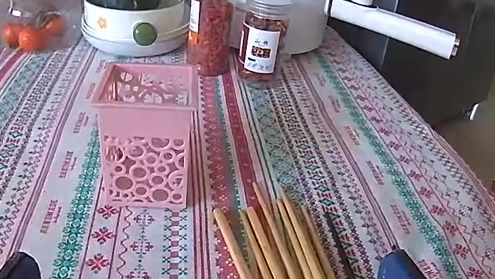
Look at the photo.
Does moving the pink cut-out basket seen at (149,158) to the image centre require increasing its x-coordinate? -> yes
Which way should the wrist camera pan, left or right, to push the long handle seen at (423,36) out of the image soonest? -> left
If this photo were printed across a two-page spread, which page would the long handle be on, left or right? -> right
